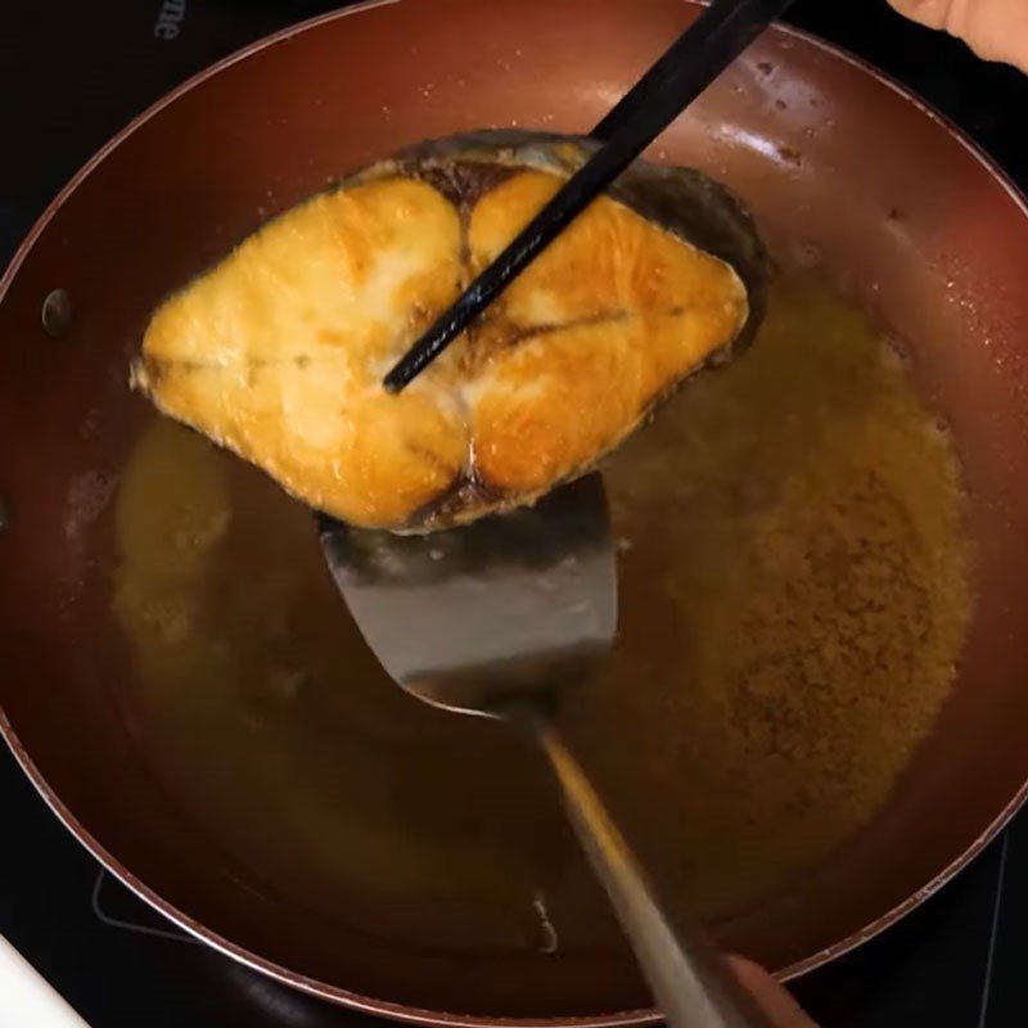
Could you estimate how far the spot at pixel (75, 869) is from the camera?
A: 29cm
B: 51cm
=> B
What's the distance to the spot at pixel (219, 497) from the camera position?
A: 120cm
B: 82cm
C: 176cm
D: 56cm
=> D
Now find how far the spot at pixel (853, 685) is from the golden-brown fish crust at (494, 381).
A: 23cm
B: 38cm
C: 13cm
=> C
